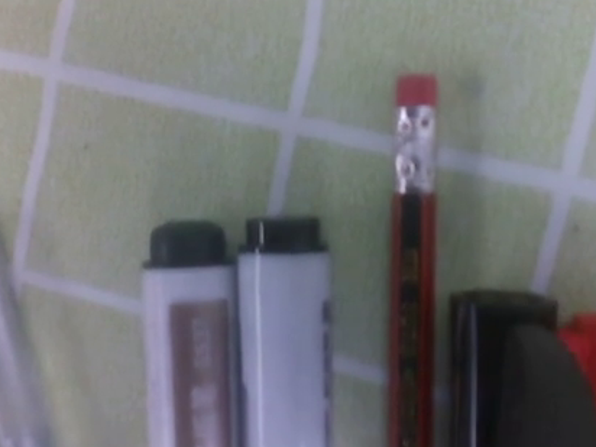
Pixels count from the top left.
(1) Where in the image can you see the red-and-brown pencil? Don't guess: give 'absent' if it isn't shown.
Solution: [411, 330]
